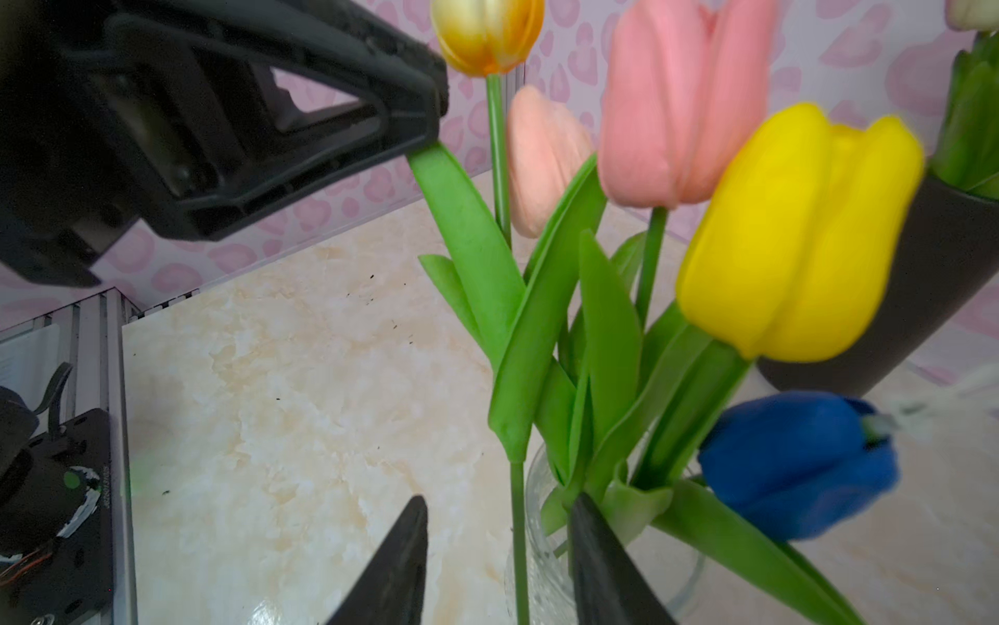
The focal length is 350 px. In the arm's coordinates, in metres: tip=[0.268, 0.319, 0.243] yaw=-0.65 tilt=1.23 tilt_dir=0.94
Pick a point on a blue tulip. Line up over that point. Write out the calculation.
Blue tulip: at (792, 467)
Where the gripper would land: (505, 617)
Gap right in the image: about 0.070 m
Gap up in the image: about 0.003 m
Image right, in the arm's axes = (cos(yaw), sin(yaw)) = (cos(-0.65), sin(-0.65)) = (0.796, -0.605)
Image up, in the arm's axes = (-sin(yaw), cos(yaw)) = (0.605, 0.796)
Move = gap right * image right + gap up * image up = 0.070 * (0.796, -0.605) + 0.003 * (0.605, 0.796) = (0.058, -0.040) m
Target = tip + move = (0.268, 0.319) + (0.058, -0.040) = (0.326, 0.279) m
Length of the move = sqrt(0.058^2 + (-0.040)^2) = 0.070 m
Lined up already (within 0.02 m)? 0.070 >= 0.02, so no
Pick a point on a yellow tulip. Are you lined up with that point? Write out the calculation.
Yellow tulip: at (782, 280)
Where the gripper would land: (505, 617)
Gap right in the image: about 0.054 m
Gap up in the image: about 0.018 m
Image right, in the arm's axes = (cos(yaw), sin(yaw)) = (cos(-0.65), sin(-0.65)) = (0.796, -0.605)
Image up, in the arm's axes = (-sin(yaw), cos(yaw)) = (0.605, 0.796)
Move = gap right * image right + gap up * image up = 0.054 * (0.796, -0.605) + 0.018 * (0.605, 0.796) = (0.054, -0.018) m
Target = tip + move = (0.268, 0.319) + (0.054, -0.018) = (0.322, 0.301) m
Length of the move = sqrt(0.054^2 + (-0.018)^2) = 0.057 m
Lined up (within 0.02 m)? 0.057 >= 0.02, so no
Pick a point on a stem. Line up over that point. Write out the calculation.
Stem: at (501, 131)
Where the gripper would land: (505, 617)
Gap right in the image: about 0.006 m
Gap up in the image: about 0.085 m
Image right, in the arm's axes = (cos(yaw), sin(yaw)) = (cos(-0.65), sin(-0.65)) = (0.796, -0.605)
Image up, in the arm's axes = (-sin(yaw), cos(yaw)) = (0.605, 0.796)
Move = gap right * image right + gap up * image up = 0.006 * (0.796, -0.605) + 0.085 * (0.605, 0.796) = (0.056, 0.064) m
Target = tip + move = (0.268, 0.319) + (0.056, 0.064) = (0.324, 0.383) m
Length of the move = sqrt(0.056^2 + 0.064^2) = 0.085 m
Lined up already (within 0.02 m)? 0.085 >= 0.02, so no
